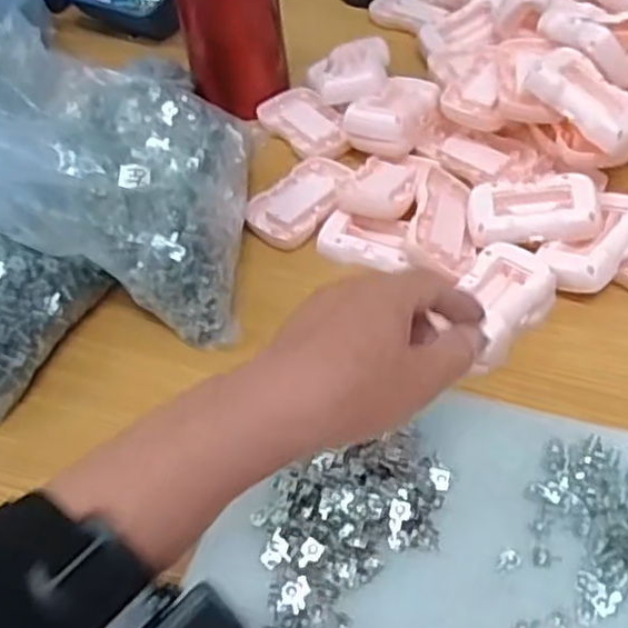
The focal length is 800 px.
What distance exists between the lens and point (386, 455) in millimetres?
446

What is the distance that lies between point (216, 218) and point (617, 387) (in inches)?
10.93

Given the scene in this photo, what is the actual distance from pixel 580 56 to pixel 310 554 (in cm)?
39.2

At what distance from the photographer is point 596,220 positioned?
20.78 inches

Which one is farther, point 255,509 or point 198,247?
point 198,247

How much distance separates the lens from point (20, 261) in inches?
20.27

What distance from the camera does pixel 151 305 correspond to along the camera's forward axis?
1.677 ft

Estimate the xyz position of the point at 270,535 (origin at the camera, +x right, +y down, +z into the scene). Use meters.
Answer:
(-0.023, 0.117, 0.424)

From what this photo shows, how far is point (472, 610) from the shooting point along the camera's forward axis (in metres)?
0.39

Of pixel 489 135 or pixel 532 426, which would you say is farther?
pixel 489 135

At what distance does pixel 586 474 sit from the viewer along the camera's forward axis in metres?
0.43

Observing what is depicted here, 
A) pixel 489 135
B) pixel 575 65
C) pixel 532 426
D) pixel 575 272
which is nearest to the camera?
pixel 532 426

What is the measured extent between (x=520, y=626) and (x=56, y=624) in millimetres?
217

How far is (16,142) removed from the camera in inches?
21.76

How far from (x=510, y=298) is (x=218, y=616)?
27.1 centimetres

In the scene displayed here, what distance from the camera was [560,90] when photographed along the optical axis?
541mm

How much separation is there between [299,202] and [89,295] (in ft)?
0.55

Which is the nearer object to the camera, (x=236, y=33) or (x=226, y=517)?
(x=226, y=517)

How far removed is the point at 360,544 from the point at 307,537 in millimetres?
28

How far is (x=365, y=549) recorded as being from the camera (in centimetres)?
41.6

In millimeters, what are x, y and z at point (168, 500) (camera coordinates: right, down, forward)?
(-56, 72, 308)

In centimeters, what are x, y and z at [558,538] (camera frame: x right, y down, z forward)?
(12.7, 11.6, 41.0)

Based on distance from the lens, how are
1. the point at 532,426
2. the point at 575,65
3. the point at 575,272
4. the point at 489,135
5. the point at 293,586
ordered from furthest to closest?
the point at 489,135 → the point at 575,65 → the point at 575,272 → the point at 532,426 → the point at 293,586
